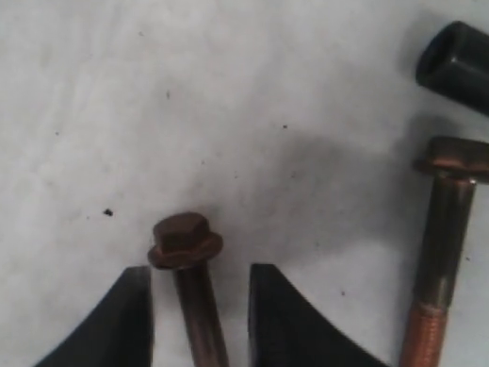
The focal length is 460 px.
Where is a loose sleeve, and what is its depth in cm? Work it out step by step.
Position in the image: (462, 65)
Edges: (452, 99), (482, 32)
Span in the image = sqrt((482 - 452)^2 + (99 - 32)^2) = 73 px
Real span ≈ 1.8 cm
Depth = focal length * real span / span in the image = 460 * 1.8 / 73 = 11.3 cm
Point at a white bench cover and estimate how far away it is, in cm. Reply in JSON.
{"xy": [33, 104], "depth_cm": 13.0}
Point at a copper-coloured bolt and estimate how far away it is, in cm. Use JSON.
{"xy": [197, 326], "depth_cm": 12.9}
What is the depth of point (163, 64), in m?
0.129
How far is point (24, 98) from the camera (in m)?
0.130
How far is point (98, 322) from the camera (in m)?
0.087
